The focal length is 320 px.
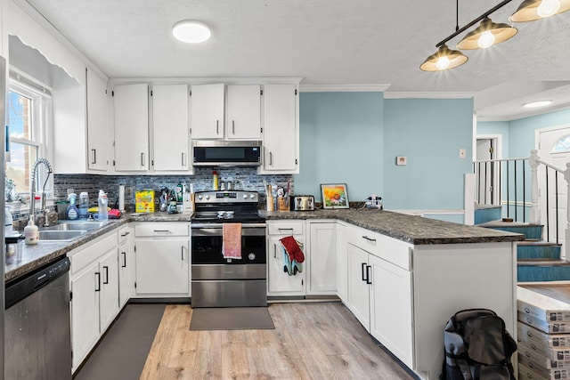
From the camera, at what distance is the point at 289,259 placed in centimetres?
313

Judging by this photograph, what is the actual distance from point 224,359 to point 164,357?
0.44 metres

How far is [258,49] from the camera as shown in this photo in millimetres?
2738

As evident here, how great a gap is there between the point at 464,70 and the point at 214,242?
3115mm

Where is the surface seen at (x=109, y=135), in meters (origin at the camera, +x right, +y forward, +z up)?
(-1.87, 3.40, 0.58)

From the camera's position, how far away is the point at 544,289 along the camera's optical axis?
283 centimetres

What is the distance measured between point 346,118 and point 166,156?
2.11m

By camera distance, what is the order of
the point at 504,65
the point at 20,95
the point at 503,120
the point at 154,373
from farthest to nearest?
the point at 503,120 > the point at 504,65 > the point at 20,95 > the point at 154,373

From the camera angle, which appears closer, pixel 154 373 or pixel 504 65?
pixel 154 373

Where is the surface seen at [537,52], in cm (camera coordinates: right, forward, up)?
(229, 288, 125)

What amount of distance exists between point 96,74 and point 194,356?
2.78m

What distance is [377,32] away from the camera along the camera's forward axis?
2.45 metres

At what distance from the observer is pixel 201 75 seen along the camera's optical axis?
337cm

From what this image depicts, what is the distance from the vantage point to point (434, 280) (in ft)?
6.04

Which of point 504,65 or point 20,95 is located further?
point 504,65

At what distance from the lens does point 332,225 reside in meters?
3.22

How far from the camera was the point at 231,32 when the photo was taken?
2416 millimetres

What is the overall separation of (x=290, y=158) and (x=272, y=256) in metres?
1.08

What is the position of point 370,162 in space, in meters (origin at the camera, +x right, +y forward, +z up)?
(1.04, 3.86, 0.34)

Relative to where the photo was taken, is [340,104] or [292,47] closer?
[292,47]

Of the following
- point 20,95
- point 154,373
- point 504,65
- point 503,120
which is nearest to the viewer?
point 154,373

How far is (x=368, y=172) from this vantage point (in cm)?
386

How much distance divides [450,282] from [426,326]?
0.95 ft
